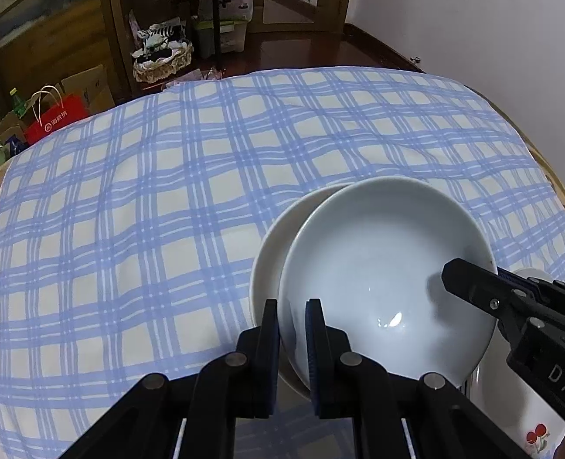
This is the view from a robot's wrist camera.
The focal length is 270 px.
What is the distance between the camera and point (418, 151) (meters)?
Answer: Roughly 0.276 m.
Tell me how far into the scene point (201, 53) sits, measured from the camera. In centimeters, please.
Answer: Depth: 117.4 cm.
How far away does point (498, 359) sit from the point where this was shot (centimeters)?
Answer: 15.5 cm.
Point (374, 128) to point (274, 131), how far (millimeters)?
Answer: Roughly 120 mm in a straight line.
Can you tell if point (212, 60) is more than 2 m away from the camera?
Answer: no
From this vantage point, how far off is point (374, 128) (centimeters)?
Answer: That's 29.2 cm.
